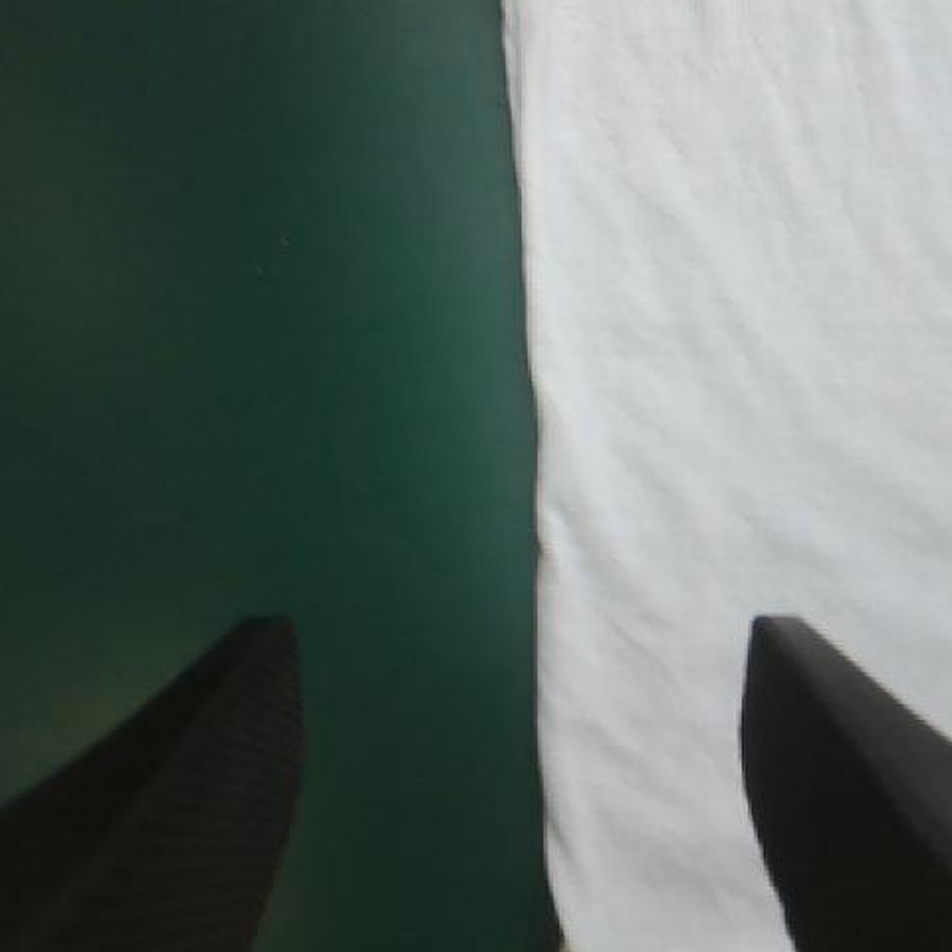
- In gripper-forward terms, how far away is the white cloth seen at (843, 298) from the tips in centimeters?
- Roughly 20.5 cm ahead of the tips.
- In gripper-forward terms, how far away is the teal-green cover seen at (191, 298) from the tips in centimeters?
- Roughly 22.0 cm ahead of the tips.
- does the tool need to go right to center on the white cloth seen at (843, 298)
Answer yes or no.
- Yes
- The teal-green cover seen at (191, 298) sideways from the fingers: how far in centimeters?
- Roughly 10.8 cm left for the teal-green cover seen at (191, 298).
